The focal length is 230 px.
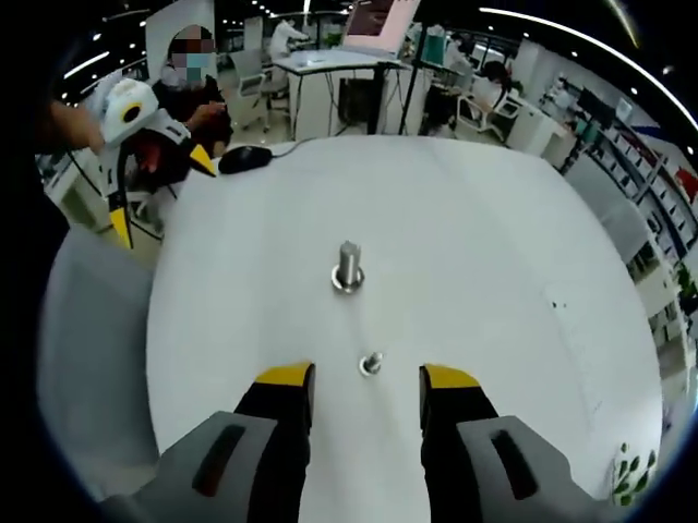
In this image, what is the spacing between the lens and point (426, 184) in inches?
15.15

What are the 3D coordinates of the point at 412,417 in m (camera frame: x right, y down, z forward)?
(0.055, 0.149, 0.188)

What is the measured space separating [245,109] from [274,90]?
608 mm

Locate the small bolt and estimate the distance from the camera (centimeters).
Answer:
(372,364), 19.9 centimeters

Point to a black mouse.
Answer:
[248, 158]

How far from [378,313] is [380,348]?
0.128ft

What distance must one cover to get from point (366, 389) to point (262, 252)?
0.669 ft

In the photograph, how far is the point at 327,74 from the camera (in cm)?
127.9

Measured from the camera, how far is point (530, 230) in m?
0.36

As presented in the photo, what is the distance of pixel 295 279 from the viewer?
262 mm

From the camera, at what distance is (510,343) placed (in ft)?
0.77

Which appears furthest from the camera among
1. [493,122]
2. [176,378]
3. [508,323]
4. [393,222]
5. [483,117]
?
[493,122]

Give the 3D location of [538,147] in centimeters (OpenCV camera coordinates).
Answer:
(222.3, -146.1, 190.3)

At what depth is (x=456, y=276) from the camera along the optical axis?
0.931 feet

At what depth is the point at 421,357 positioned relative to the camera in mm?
224

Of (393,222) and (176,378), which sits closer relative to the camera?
(176,378)

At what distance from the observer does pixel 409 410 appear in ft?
0.63

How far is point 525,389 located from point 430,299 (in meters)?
0.18

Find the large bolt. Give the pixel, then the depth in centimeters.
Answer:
(347, 267), 21.9 centimeters

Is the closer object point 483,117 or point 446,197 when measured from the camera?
point 446,197
